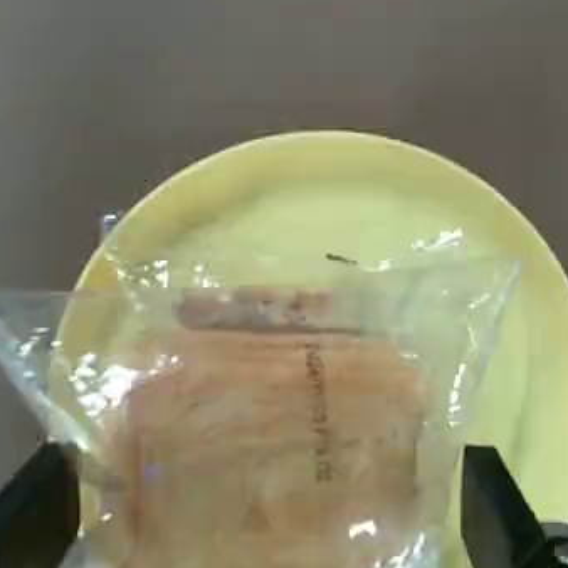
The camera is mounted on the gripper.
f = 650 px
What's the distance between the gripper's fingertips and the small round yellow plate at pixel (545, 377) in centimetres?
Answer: Approx. 11.9 centimetres.
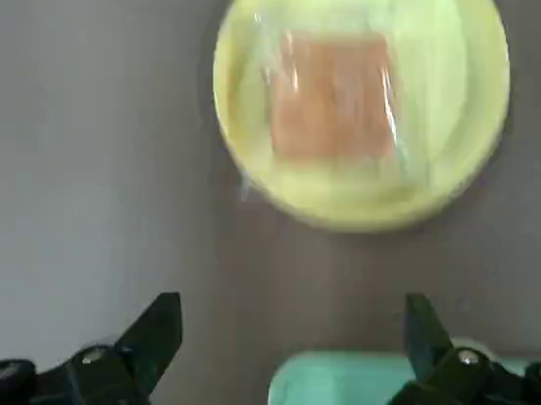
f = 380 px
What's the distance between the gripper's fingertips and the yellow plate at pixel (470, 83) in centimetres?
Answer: Approx. 17.6 centimetres.
